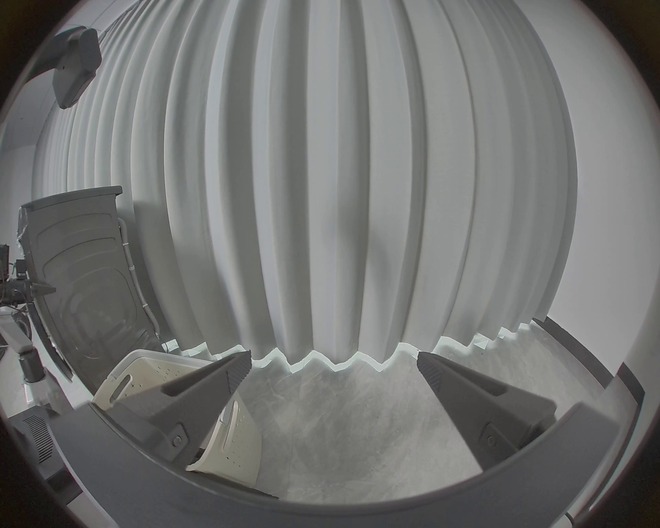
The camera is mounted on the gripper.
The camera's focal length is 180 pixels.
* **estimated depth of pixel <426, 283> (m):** 0.668
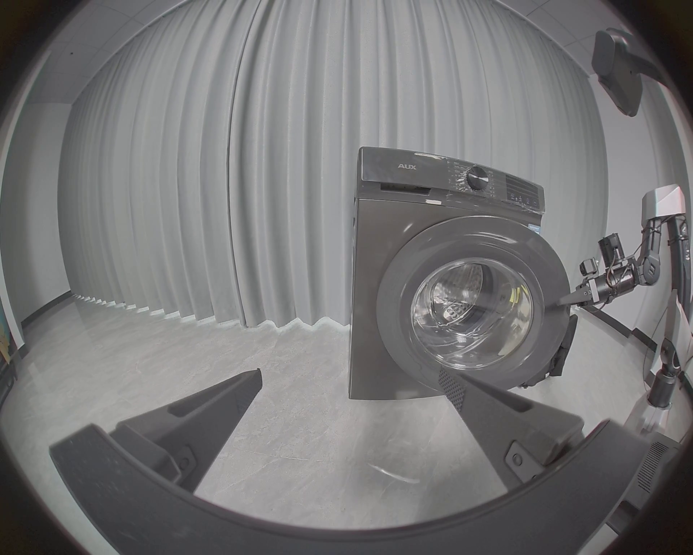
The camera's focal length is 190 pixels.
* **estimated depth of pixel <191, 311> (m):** 1.098
